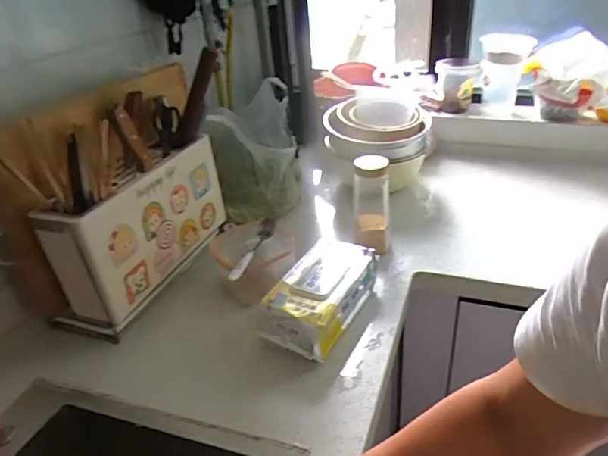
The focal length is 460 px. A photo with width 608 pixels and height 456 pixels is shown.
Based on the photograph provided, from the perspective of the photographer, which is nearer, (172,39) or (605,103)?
(172,39)

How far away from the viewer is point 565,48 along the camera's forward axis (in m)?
1.12

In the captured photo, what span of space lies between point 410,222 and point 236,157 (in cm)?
55.1

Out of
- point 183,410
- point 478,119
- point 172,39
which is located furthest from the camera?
point 478,119

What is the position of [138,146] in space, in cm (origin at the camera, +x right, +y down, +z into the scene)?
(-26.1, -12.9, 75.3)

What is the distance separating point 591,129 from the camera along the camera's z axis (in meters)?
1.20

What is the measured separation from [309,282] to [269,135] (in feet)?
1.30

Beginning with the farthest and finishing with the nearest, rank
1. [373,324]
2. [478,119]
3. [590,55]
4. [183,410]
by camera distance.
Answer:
[478,119], [590,55], [373,324], [183,410]

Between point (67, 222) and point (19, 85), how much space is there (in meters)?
0.79

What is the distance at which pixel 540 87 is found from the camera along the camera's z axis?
111.1cm

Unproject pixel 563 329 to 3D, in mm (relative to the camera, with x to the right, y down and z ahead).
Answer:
(153, 60, 260)

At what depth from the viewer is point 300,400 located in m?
0.66

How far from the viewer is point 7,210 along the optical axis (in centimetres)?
67.8

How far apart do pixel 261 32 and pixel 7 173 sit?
27.27 inches

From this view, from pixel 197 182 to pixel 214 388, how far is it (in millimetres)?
397

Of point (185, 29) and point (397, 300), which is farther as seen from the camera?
point (185, 29)

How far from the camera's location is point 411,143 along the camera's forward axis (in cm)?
104.9

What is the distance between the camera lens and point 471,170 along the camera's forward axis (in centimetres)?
124.6

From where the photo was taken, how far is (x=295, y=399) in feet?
2.15

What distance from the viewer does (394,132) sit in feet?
3.44

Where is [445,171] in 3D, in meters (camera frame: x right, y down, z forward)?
(0.395, -0.157, 1.251)

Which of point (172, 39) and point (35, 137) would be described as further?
point (172, 39)

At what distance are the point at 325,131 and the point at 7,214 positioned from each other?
28.77 inches
